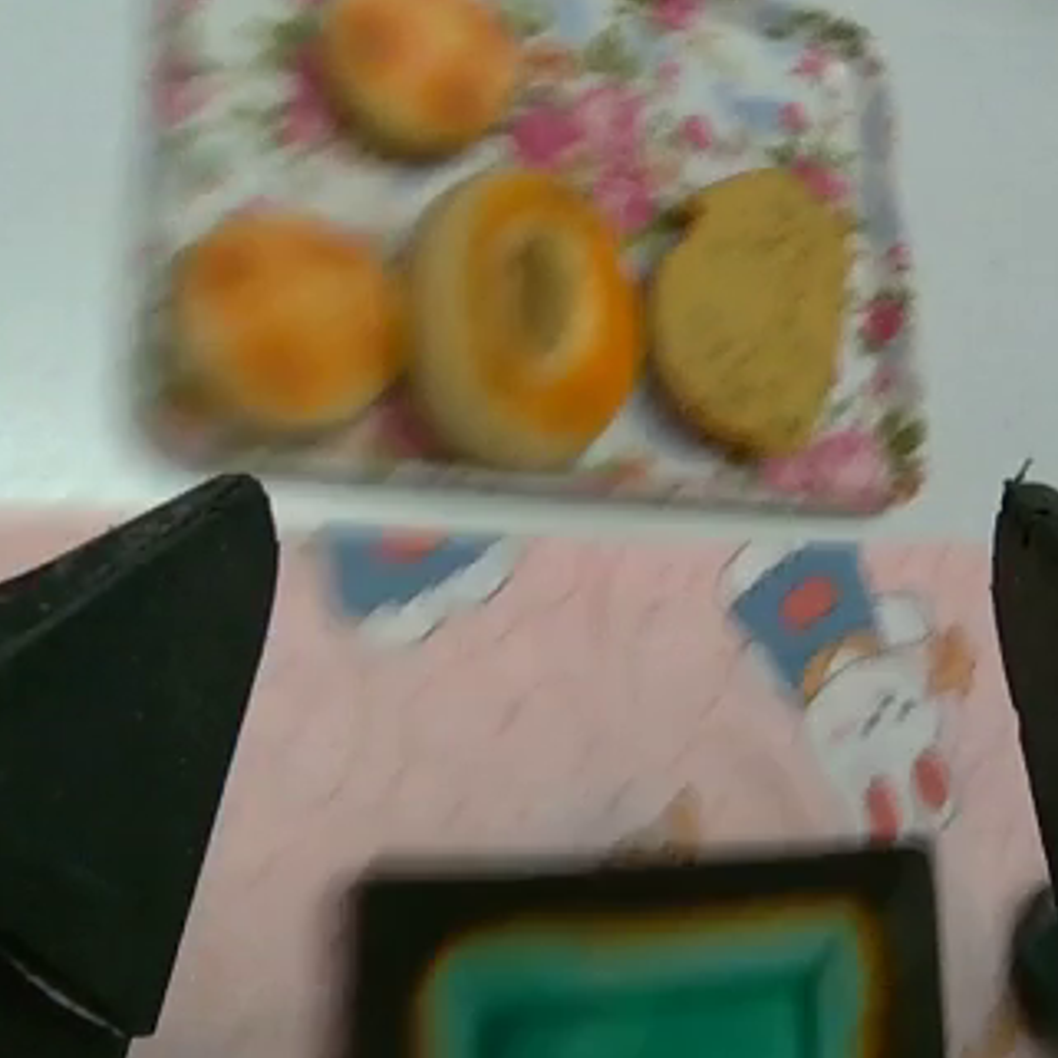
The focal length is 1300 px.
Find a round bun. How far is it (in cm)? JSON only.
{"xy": [519, 294], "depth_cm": 40.2}
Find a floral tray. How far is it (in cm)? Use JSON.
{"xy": [674, 80], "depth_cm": 50.9}
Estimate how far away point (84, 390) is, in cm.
36.7
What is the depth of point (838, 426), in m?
0.508
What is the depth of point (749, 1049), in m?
0.409
